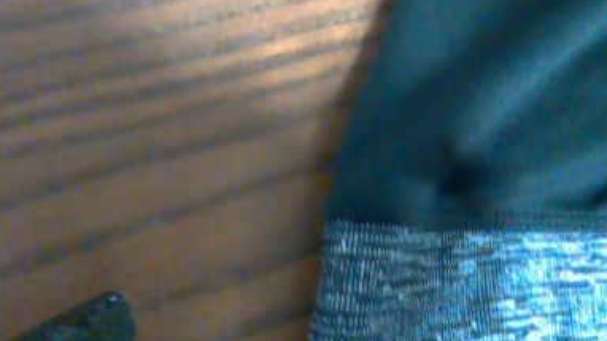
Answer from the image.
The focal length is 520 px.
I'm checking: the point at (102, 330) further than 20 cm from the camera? No.
